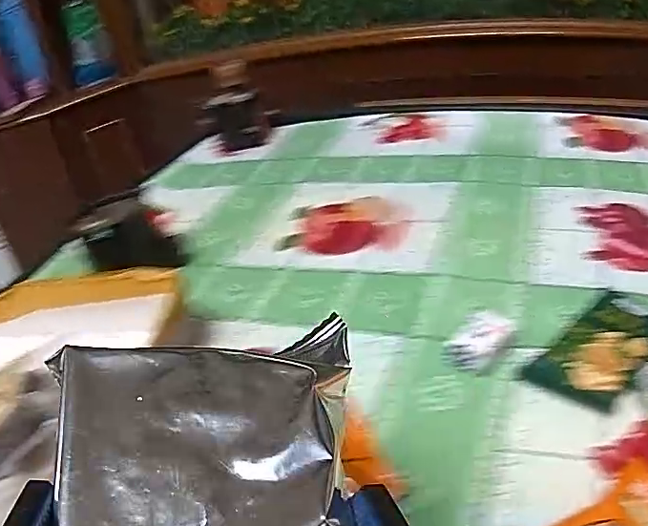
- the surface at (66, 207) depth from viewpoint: 148.6 centimeters
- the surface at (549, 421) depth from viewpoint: 24.0 centimeters
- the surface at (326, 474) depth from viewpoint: 10.8 centimeters
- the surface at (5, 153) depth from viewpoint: 144.4 centimeters
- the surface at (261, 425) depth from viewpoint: 11.2 centimeters
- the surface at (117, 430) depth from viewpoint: 10.7 centimeters
